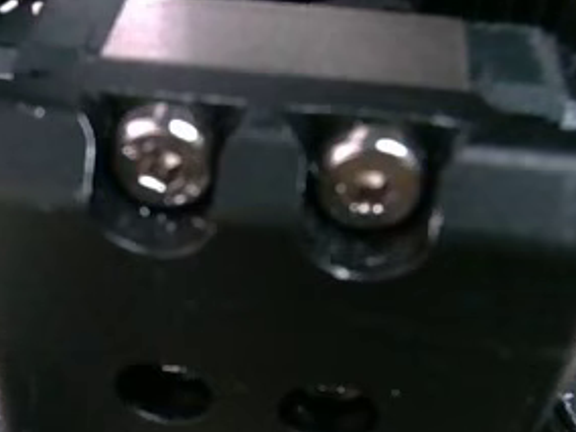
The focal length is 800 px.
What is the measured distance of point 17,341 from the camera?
5.1 cm

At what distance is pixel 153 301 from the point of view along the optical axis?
4.9 centimetres

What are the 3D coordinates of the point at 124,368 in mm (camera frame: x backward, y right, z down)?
(-52, -11, 10)

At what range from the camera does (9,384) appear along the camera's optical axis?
0.173 feet

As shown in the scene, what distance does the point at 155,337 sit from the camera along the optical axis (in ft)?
0.164

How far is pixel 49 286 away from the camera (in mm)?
48

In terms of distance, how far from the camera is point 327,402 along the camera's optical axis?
0.181 ft

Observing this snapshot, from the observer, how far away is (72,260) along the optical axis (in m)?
0.048

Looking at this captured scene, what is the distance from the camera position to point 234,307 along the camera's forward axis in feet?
0.160

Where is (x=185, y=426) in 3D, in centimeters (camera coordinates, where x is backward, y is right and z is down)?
(-5.4, -0.7, 1.5)

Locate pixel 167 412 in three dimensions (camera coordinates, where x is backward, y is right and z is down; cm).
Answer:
(-5.4, -0.8, 1.4)

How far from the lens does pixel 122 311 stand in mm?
49
